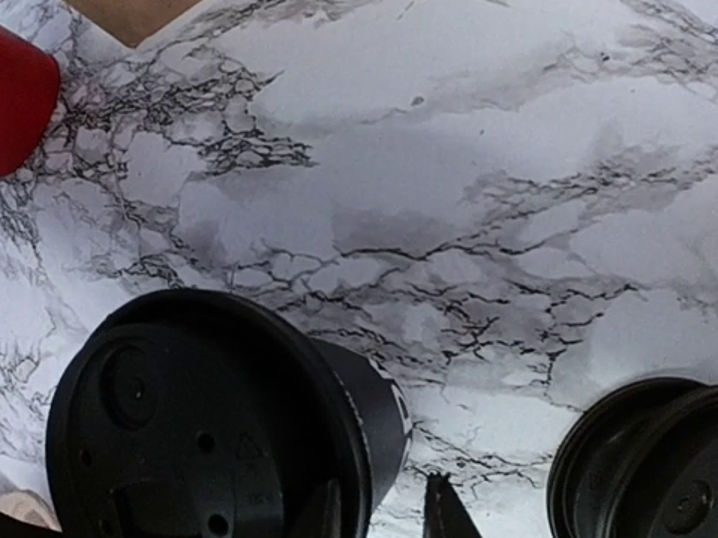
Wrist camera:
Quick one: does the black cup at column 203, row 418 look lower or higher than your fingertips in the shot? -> higher
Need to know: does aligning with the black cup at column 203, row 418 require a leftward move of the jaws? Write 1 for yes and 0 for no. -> 1
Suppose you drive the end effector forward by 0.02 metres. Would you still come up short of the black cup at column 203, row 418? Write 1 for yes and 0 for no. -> 0
